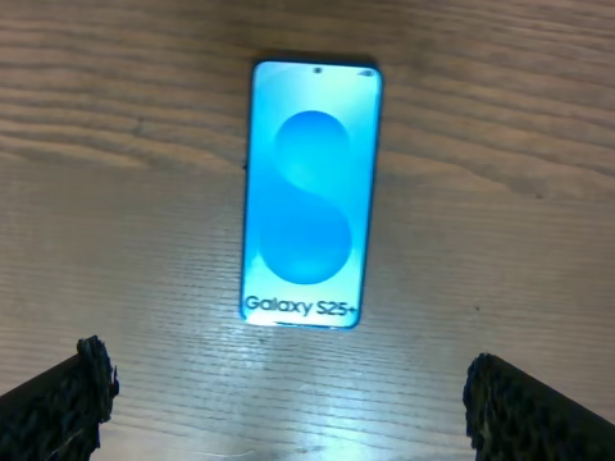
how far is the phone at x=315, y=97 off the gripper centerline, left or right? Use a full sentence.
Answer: The lateral move that lines the hand up with the phone at x=315, y=97 is 1.6 centimetres right.
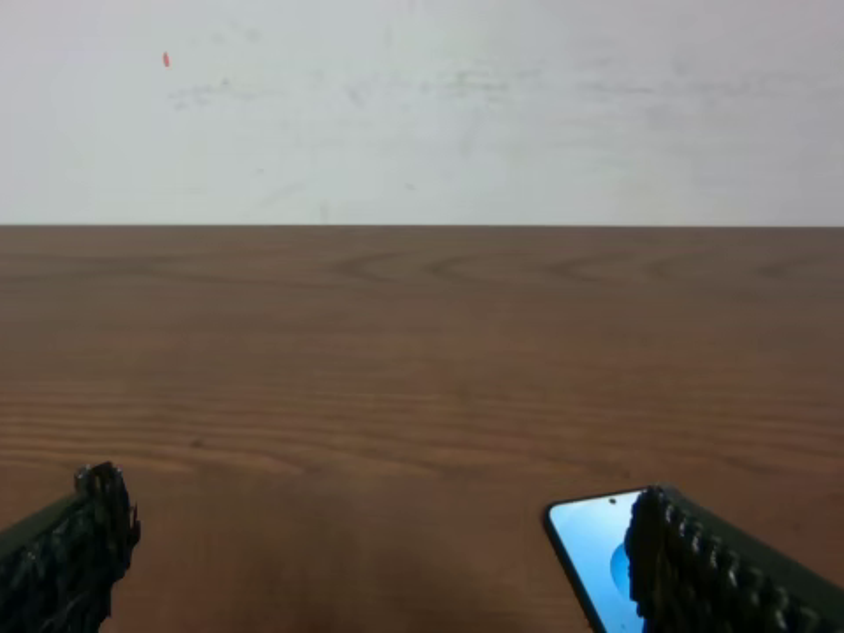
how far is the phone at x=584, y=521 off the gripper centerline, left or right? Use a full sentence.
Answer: The lateral move that lines the hand up with the phone at x=584, y=521 is 10.2 centimetres right.
